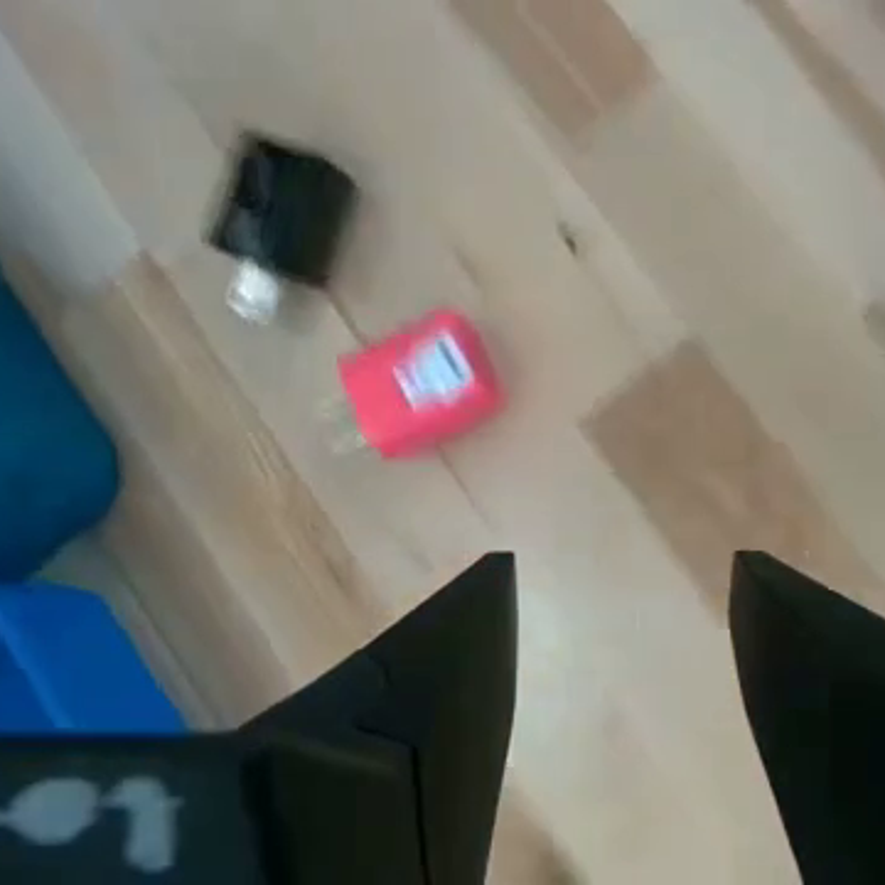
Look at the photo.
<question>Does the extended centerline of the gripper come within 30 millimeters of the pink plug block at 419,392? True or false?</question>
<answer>false</answer>
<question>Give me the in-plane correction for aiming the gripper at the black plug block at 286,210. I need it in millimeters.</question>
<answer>Aligning the claw with the black plug block at 286,210 in the gripper frame takes 94 millimeters left and 41 millimeters up.</answer>
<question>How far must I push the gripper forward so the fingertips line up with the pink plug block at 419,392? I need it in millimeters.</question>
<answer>The approach depth from the fingertips to the pink plug block at 419,392 is about 129 millimeters.</answer>
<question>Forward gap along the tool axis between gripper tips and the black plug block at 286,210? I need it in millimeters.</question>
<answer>The axial distance from the jaws to the black plug block at 286,210 is 156 millimeters.</answer>
